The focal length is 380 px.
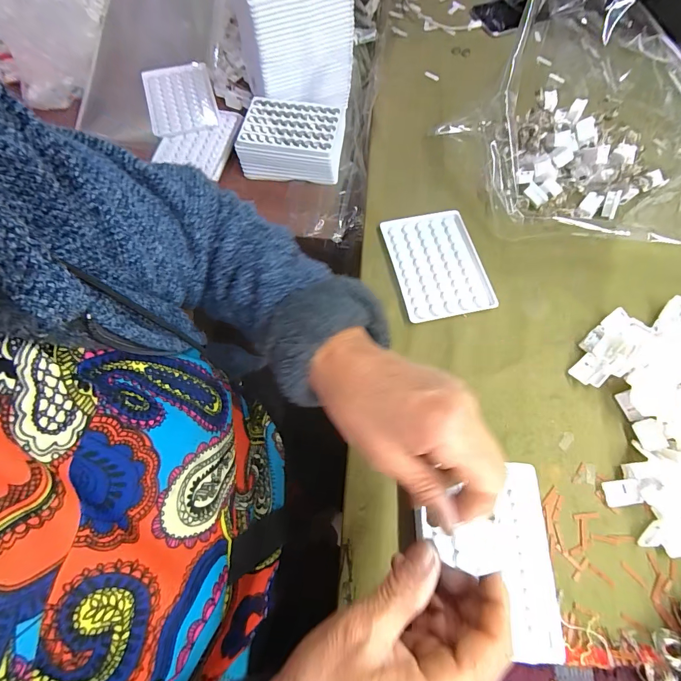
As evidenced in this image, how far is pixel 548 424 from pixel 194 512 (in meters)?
0.309

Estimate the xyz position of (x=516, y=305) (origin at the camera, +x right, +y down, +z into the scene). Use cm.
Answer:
(18.3, -3.6, 39.5)

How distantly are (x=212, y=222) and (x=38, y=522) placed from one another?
22.8cm

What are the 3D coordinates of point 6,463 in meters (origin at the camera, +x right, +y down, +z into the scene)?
(-0.144, 0.053, 0.163)

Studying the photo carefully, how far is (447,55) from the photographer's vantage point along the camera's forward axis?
0.549m

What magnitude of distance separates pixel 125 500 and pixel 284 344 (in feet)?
0.429

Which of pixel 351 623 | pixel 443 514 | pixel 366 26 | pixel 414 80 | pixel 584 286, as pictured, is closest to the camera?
pixel 351 623

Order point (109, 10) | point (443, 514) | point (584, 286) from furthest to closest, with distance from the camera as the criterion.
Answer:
point (109, 10) → point (584, 286) → point (443, 514)

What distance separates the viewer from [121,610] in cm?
20.5

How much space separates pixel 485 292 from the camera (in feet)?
1.297

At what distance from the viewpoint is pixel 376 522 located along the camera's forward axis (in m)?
0.315

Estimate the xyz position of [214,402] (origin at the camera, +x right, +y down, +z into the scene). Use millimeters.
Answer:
(-101, 50, 304)

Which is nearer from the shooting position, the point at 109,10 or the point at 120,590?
the point at 120,590

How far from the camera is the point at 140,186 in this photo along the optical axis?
26.7 centimetres

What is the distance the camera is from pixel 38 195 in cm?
18.8

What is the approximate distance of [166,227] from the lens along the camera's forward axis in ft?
0.891

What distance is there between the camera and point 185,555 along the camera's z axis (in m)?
0.249

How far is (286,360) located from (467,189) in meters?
0.360

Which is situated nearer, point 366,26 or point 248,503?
point 248,503

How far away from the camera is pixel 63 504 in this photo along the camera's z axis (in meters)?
0.179

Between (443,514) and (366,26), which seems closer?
(443,514)

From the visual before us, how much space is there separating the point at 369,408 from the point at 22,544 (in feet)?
0.567

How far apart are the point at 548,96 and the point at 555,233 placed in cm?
16.2
